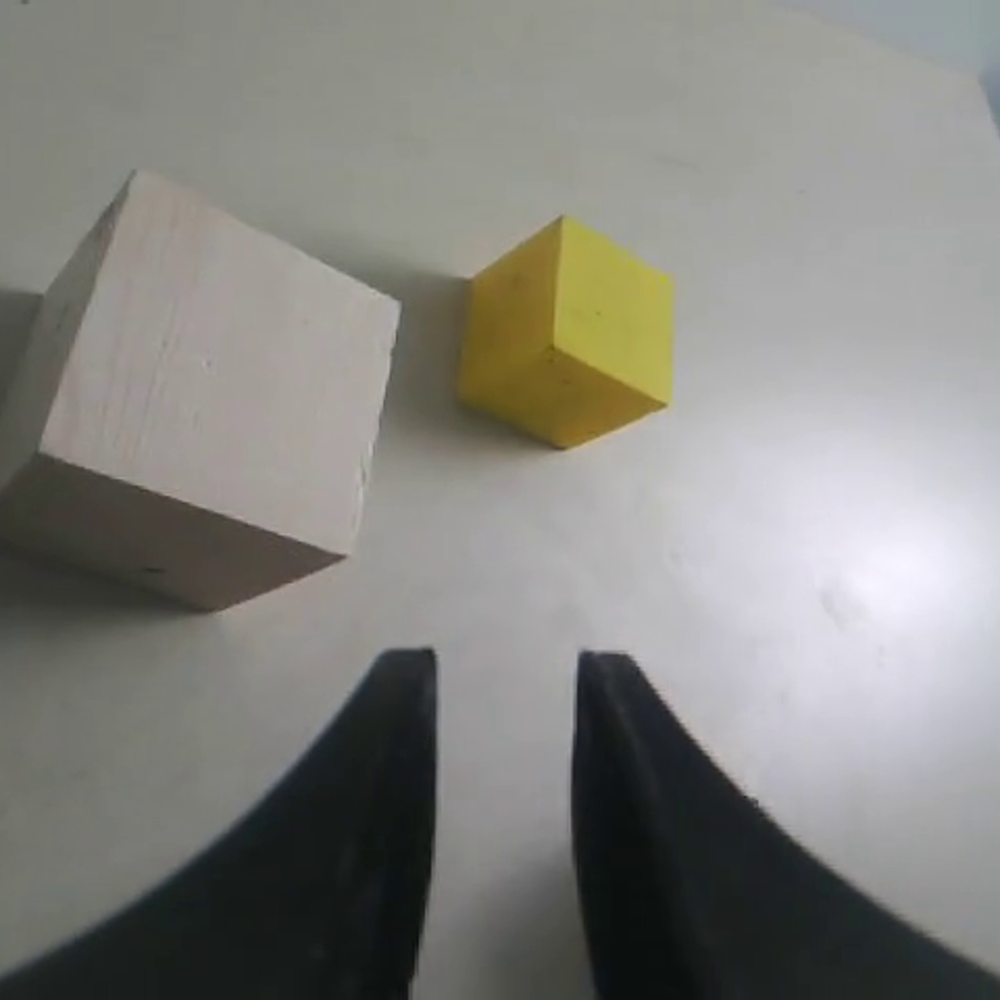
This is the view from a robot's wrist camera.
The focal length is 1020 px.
Relative to the camera, the smallest bare wood cube at 180,453 sits at a depth of 243 mm.
The TCP must translate sideways to align with the smallest bare wood cube at 180,453, by 79 mm to the left.
The arm's lateral step to align the jaws with the yellow cube at 567,338 is 20 mm to the right.
